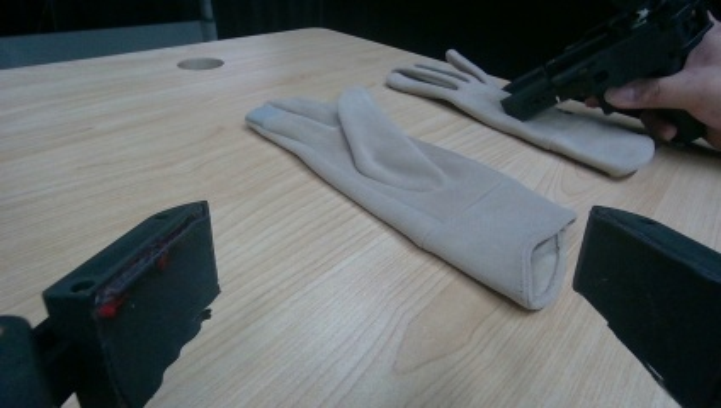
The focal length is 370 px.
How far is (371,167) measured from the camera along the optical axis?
0.25 metres

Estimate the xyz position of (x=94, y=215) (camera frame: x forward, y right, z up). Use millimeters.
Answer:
(196, -143, -6)

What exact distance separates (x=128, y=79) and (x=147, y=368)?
1.284 ft

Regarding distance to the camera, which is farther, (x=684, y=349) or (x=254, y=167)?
(x=254, y=167)

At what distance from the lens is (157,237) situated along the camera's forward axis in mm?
71

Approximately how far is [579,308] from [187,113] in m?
0.31

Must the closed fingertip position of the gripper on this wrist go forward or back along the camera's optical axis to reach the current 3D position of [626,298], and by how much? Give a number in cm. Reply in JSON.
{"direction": "back", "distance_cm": 3.7}

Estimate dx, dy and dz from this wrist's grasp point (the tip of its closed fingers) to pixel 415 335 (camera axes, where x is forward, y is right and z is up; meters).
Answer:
(0.037, 0.013, -0.046)

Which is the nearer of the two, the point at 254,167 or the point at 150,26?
the point at 254,167

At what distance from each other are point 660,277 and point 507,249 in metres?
0.13

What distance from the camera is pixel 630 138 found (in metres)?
0.30

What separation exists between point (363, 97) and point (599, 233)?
0.23 m

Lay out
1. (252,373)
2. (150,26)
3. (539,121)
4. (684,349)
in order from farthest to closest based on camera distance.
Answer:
(150,26)
(539,121)
(252,373)
(684,349)

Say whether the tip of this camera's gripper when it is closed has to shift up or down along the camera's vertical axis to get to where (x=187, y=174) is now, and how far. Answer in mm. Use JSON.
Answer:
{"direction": "up", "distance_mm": 27}

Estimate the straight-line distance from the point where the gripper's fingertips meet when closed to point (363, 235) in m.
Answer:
0.09

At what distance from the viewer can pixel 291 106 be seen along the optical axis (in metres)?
0.30

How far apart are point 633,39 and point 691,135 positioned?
103 millimetres

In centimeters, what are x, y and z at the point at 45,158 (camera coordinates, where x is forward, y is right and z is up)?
(23.8, -20.6, 3.0)

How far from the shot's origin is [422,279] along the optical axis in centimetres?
17.5

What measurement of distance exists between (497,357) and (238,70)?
0.38m

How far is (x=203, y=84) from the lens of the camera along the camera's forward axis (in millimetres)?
368

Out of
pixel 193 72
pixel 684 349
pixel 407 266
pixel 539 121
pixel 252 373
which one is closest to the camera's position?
pixel 684 349

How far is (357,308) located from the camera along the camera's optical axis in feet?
0.52

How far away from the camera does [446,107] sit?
0.35 m

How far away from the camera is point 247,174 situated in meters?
0.24

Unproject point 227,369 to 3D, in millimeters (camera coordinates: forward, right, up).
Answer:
(133, -48, -60)
